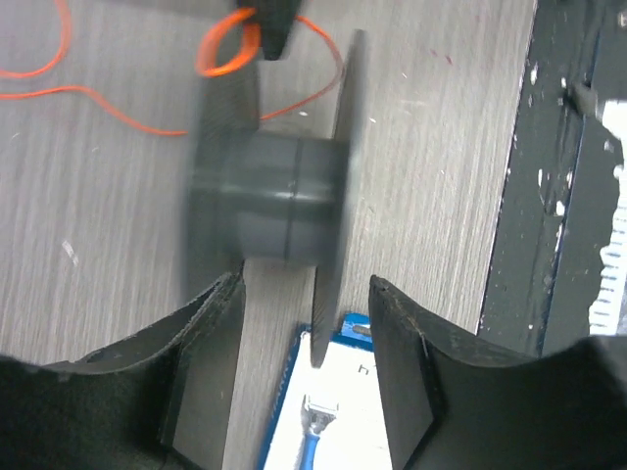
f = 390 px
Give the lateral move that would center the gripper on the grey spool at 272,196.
Left by 19 mm.

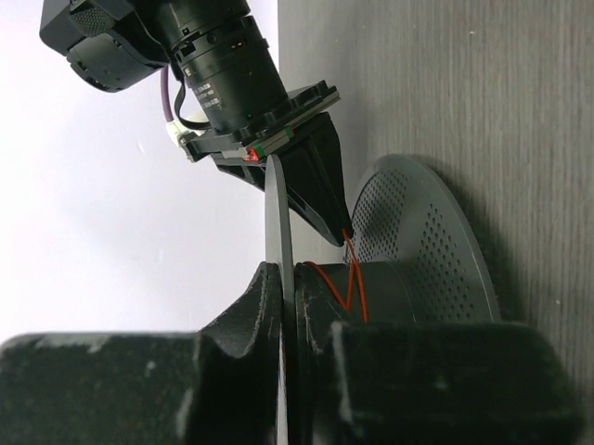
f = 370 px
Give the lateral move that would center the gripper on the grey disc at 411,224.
Right by 63 mm.

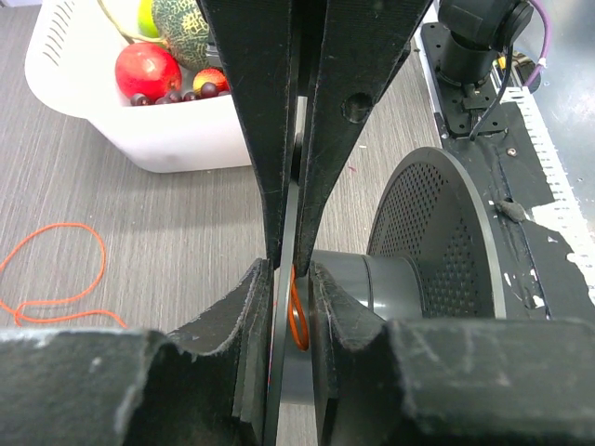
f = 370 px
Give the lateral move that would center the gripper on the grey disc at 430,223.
Right by 62 mm.

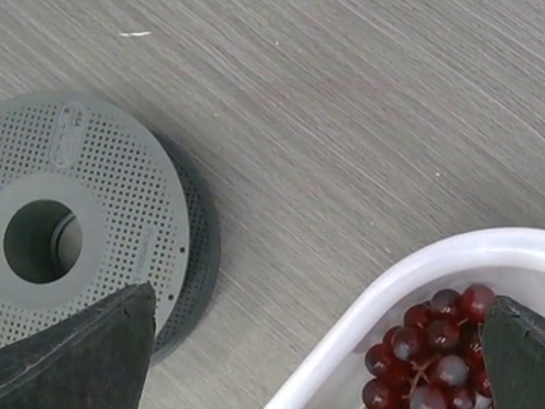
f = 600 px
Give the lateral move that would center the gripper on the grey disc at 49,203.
Left by 182 mm.

